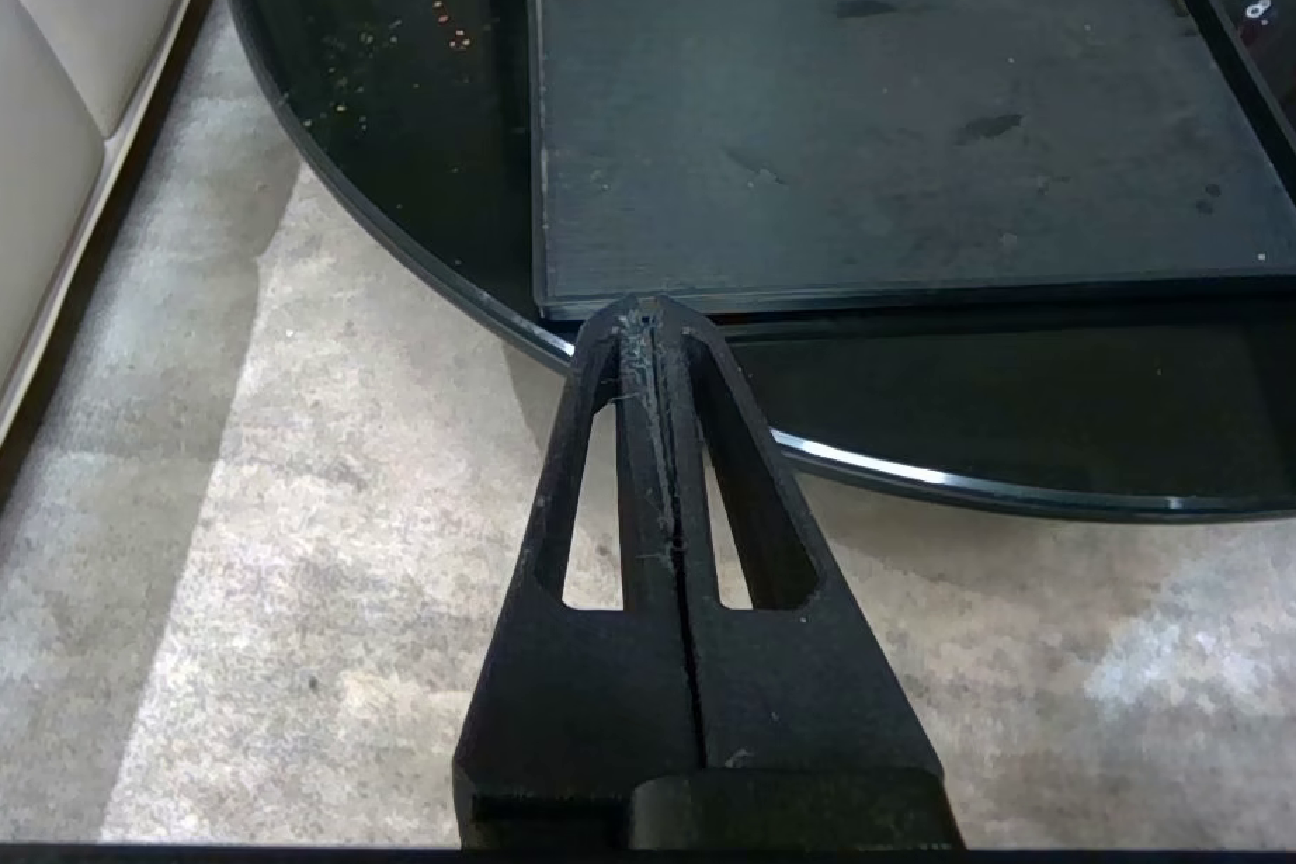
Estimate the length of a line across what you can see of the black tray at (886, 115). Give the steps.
Physical size ≈ 36.2 cm
Edge pixels: (531, 130), (1269, 99)
Size in pixels = √((1269 - 531)² + (130 - 99)²) = 739 px
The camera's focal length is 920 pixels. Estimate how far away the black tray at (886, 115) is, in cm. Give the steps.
Depth = focal length · physical size / size in pixels = 920 · 36.2 / 739 = 45.1 cm
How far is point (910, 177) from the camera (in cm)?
43.9
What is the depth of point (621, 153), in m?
0.450
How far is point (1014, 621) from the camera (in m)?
0.771
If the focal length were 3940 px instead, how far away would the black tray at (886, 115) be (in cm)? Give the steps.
Depth = focal length · physical size / size in pixels = 3940 · 36.2 / 739 = 193.0 cm
